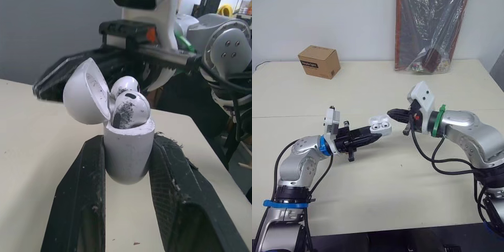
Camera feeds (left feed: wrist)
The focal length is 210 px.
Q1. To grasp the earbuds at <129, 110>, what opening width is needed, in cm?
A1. 1.4 cm.

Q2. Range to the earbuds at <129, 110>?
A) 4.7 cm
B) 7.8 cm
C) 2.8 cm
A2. B) 7.8 cm

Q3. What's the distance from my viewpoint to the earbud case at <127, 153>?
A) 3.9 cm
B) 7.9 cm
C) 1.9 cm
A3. B) 7.9 cm

